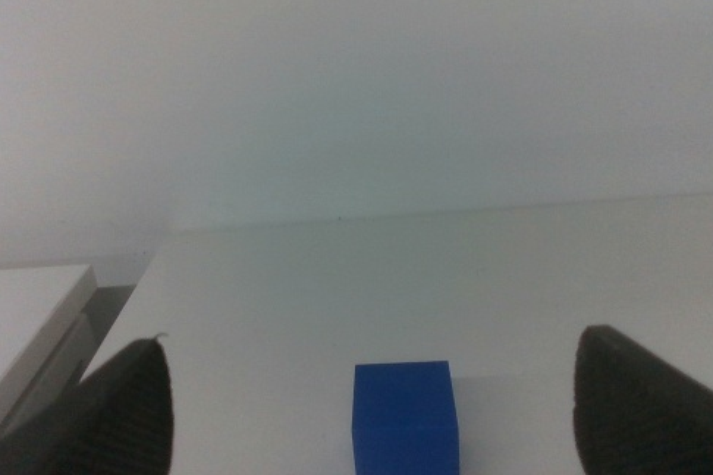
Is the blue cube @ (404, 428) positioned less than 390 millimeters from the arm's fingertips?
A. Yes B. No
A
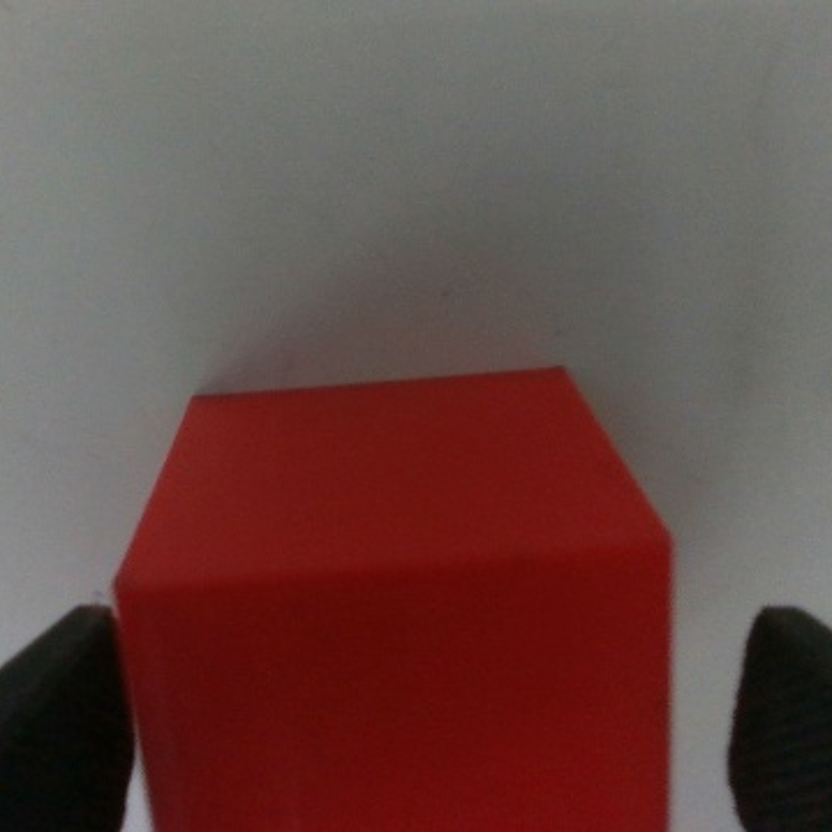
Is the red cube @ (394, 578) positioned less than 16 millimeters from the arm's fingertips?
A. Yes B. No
B
